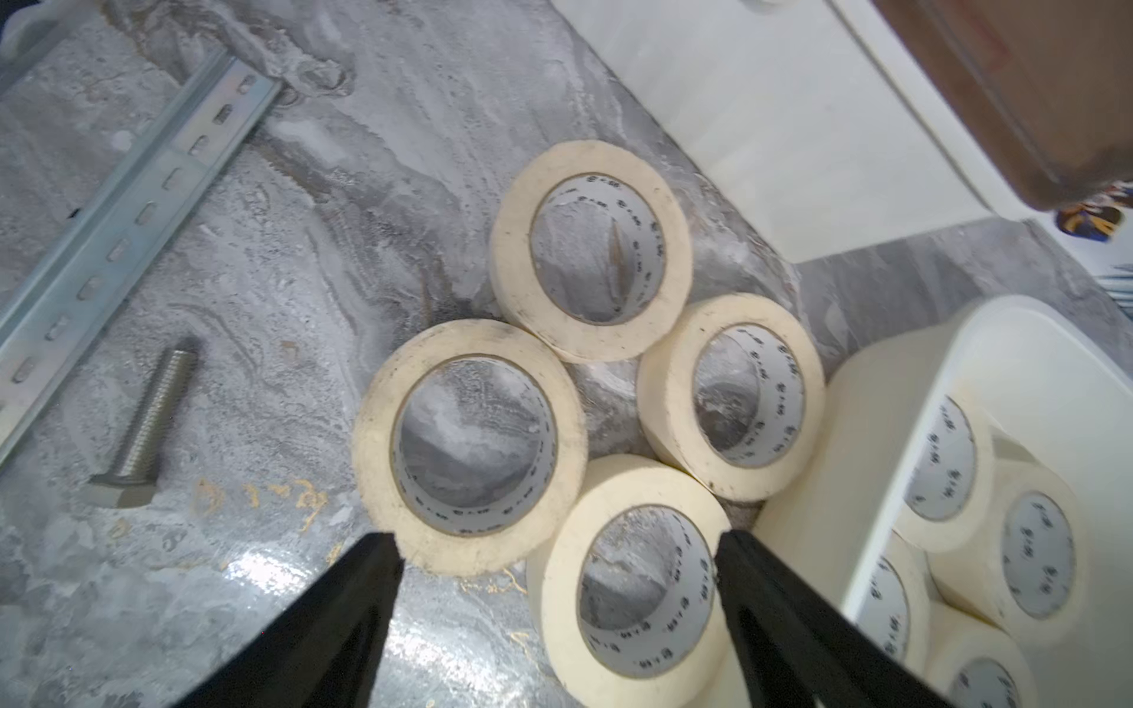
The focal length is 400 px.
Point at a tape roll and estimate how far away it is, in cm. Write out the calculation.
Position in the image: (588, 170)
Edge pixels: (507, 192), (679, 314)
Span in pixels = sqrt((679 - 507)^2 + (314 - 192)^2) = 211 px
Actual span ≈ 11.3 cm
Distance from the camera = focal length * actual span / span in pixels = 400 * 11.3 / 211 = 21.4 cm
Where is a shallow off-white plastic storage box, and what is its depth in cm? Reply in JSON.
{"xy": [788, 92], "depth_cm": 19.4}
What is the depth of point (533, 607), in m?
0.20
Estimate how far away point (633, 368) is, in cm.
25.5
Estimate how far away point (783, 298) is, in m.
0.29
